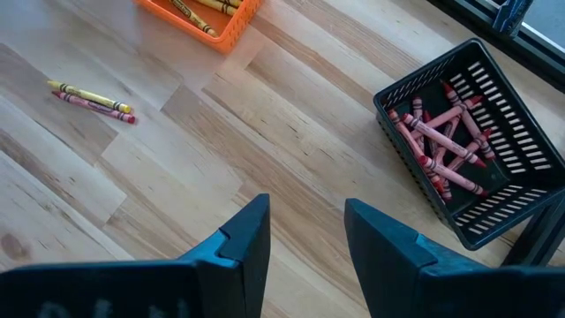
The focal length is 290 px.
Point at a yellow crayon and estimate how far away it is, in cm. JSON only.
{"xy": [59, 87], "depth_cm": 30.0}
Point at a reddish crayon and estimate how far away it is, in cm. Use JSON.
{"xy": [428, 163], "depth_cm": 26.2}
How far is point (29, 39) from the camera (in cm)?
30.9
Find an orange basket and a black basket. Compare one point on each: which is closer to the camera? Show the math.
Orange basket: at (218, 18), depth ≈ 31.0 cm
Black basket: at (523, 177), depth ≈ 27.6 cm
Depths: 27.6 < 31.0
Closer: black basket
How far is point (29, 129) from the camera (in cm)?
29.9
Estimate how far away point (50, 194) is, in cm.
29.2
